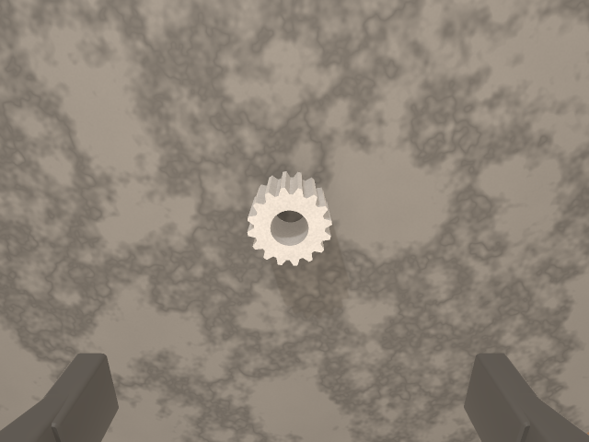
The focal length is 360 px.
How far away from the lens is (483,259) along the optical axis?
0.15m

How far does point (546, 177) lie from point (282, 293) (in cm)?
11.7

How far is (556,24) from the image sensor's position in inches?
4.79

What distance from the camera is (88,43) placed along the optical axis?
0.408 feet

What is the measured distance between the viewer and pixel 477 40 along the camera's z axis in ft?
0.41

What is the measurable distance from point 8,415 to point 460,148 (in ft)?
0.84

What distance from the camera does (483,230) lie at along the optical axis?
0.15 m

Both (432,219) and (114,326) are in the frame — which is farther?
(114,326)

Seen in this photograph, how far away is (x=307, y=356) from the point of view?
0.17 m

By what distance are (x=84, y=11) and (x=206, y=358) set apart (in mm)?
150

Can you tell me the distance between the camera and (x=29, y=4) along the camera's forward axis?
0.394 feet

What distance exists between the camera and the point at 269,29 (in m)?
0.12

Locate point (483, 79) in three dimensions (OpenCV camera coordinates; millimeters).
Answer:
(67, -50, 128)

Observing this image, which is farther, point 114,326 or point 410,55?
point 114,326

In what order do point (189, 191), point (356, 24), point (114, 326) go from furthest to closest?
point (114, 326), point (189, 191), point (356, 24)

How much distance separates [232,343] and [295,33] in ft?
0.44

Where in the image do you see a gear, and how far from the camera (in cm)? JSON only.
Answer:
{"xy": [289, 233], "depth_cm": 13.8}

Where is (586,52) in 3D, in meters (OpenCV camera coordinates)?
(0.100, -0.058, 0.125)
